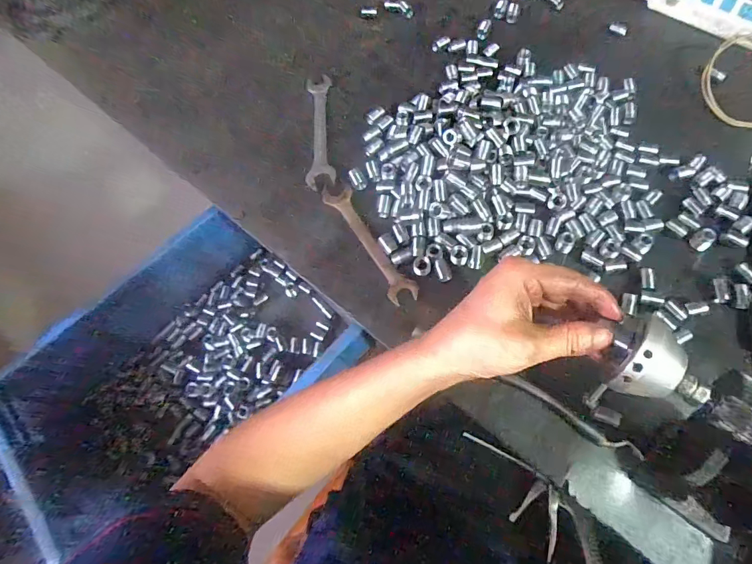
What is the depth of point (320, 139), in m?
0.53
